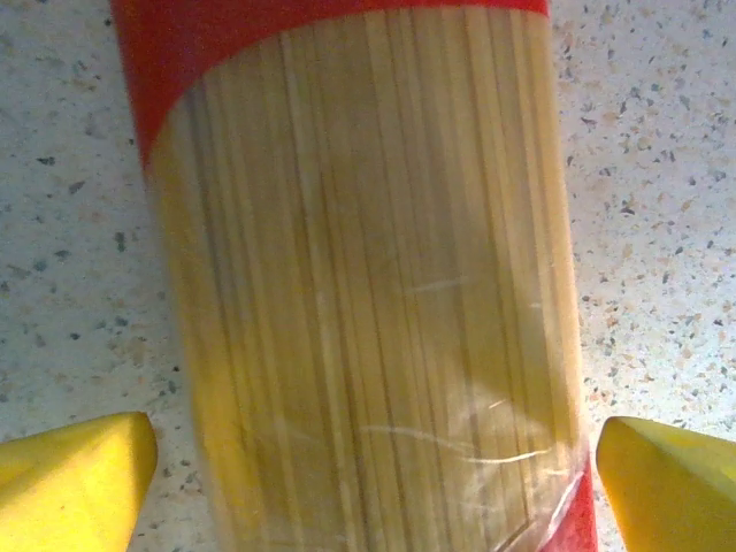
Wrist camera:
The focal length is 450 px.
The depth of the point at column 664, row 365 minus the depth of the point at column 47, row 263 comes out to 1.1 inches.
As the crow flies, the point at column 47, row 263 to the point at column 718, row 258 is 6.6 inches.
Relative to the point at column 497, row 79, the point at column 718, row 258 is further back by 1.6 inches.
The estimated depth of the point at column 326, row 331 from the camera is 3.1 inches.
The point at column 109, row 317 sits 3.9 inches from the camera.
